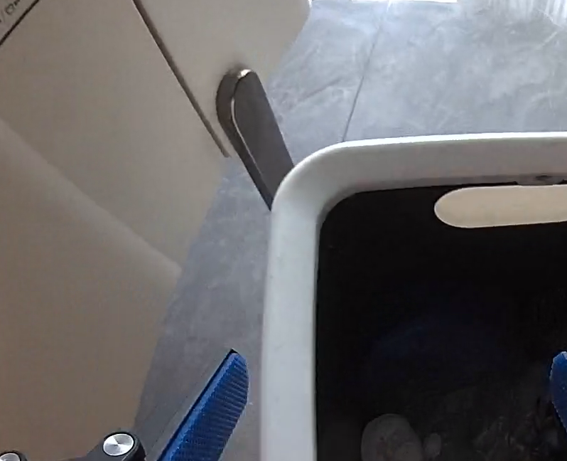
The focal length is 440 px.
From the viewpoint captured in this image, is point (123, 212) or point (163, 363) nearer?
point (123, 212)

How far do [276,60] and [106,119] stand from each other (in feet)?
0.605

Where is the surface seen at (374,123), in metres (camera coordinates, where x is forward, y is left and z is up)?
(0.498, -0.104, 0.127)

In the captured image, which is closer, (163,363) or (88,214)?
(88,214)

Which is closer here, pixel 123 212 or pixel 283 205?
pixel 283 205

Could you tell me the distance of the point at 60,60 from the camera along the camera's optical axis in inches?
6.51

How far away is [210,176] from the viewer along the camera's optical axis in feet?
0.986

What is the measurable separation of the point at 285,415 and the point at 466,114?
1.484 feet

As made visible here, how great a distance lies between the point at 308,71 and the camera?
0.574 metres

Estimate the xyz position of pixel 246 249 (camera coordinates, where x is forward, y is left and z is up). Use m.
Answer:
(0.469, 0.040, -0.020)

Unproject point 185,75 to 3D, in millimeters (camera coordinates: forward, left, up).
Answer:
(249, 63, 92)

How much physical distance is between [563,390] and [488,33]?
58.2 centimetres

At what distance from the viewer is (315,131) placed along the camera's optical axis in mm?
517

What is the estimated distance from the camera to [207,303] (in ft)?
1.495

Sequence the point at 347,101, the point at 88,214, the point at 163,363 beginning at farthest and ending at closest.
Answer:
the point at 347,101
the point at 163,363
the point at 88,214

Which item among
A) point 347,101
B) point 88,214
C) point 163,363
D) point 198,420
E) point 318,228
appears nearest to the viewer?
point 198,420

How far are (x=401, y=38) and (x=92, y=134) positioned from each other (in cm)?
49.7

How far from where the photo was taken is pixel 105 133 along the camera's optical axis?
0.204m

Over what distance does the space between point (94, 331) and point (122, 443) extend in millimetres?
157

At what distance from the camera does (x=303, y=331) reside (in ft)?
0.416

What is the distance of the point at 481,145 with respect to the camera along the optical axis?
5.35 inches

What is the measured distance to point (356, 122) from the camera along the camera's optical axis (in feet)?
1.659

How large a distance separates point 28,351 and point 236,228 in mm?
324
